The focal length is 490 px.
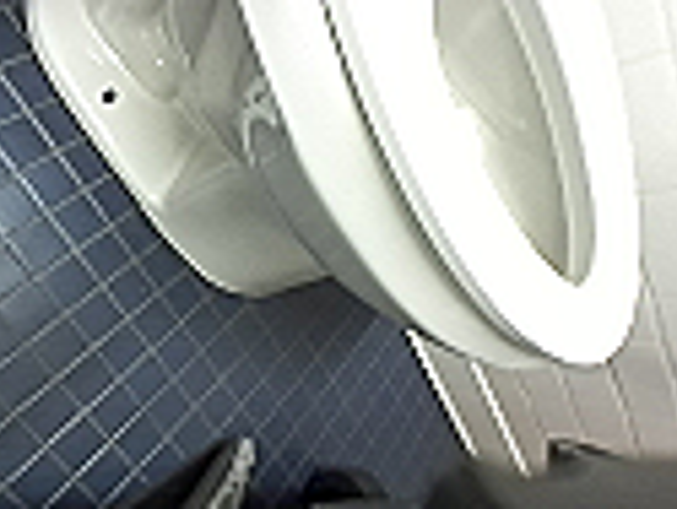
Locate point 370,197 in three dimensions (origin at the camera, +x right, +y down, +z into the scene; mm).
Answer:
(20, -36, 316)

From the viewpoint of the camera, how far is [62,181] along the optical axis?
0.532 m

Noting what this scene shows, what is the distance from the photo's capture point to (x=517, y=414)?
0.903 metres

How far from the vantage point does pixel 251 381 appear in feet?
2.272

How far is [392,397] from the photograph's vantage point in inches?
35.47

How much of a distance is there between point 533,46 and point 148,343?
0.521 meters

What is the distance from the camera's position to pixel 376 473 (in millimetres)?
846

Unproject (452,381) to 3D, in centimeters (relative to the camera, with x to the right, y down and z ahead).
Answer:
(22.3, 25.3, 97.3)

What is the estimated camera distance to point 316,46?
272 mm

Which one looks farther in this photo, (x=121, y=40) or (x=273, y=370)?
(x=273, y=370)

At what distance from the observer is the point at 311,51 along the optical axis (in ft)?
0.896

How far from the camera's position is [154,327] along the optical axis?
0.602m

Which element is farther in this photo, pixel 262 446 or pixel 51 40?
pixel 262 446

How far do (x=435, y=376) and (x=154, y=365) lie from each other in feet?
1.932

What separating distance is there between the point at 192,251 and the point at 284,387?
26.8cm

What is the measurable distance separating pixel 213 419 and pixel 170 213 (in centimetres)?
28.7

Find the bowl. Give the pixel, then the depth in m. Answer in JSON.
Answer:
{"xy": [208, 175], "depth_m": 0.509}
